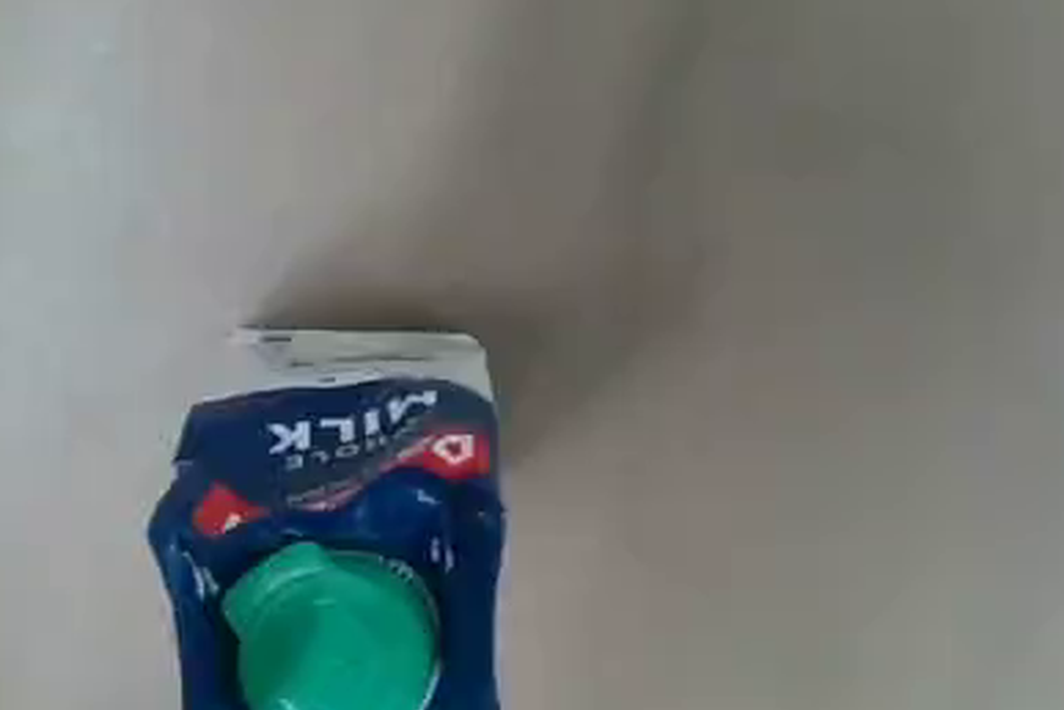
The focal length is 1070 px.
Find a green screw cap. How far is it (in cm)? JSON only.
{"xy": [334, 653], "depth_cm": 16.8}
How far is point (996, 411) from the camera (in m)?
0.37
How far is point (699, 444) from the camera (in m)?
0.37
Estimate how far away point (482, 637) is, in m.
0.17
